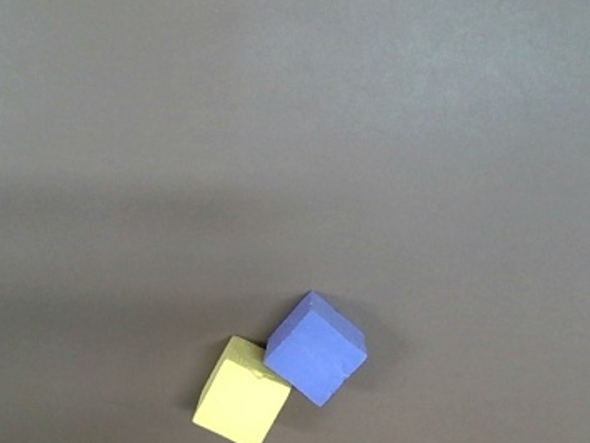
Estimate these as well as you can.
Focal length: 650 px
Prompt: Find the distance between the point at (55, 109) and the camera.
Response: 53.3 cm from the camera.

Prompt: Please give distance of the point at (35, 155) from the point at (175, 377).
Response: approx 22.3 cm

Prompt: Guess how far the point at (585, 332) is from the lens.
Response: Estimated at 54.7 cm.

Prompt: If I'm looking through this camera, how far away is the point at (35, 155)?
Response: That's 54.0 cm.

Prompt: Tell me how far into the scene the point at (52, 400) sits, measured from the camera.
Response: Depth: 57.4 cm.

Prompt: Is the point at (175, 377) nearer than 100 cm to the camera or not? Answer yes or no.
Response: Yes

